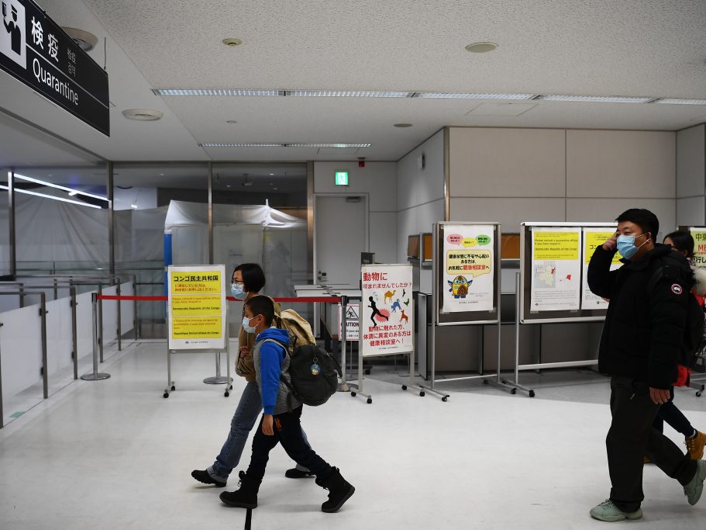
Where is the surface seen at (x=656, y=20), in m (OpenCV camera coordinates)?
(1.96, -1.58, 3.71)

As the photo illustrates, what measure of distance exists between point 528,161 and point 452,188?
1.06 metres

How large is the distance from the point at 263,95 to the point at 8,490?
3.78m

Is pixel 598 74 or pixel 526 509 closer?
pixel 526 509

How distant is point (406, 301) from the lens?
594 cm

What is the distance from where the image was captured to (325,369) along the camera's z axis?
3044mm

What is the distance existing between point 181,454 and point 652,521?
10.0 feet

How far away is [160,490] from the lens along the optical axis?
3501 mm

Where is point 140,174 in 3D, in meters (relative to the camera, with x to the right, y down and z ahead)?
(-3.57, -1.51, 9.54)

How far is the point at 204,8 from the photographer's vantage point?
3447mm

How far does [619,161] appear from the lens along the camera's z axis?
23.5ft

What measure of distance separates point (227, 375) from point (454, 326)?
269 cm

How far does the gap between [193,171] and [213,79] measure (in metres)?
4.91

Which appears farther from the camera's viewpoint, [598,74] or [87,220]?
[87,220]

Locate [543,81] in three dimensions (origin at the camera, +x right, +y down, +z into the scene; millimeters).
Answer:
(1688, -1626, 5054)

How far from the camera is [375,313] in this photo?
5.73 metres

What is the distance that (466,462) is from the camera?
3.99m

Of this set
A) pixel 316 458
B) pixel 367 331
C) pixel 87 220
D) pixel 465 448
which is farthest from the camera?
pixel 87 220

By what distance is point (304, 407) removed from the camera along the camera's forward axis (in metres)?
5.14

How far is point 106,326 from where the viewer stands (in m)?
7.94

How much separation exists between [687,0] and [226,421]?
4490mm

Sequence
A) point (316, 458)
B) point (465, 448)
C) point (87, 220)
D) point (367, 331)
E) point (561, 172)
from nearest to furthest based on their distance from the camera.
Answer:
point (316, 458), point (465, 448), point (367, 331), point (561, 172), point (87, 220)

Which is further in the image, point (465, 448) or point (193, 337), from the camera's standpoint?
point (193, 337)
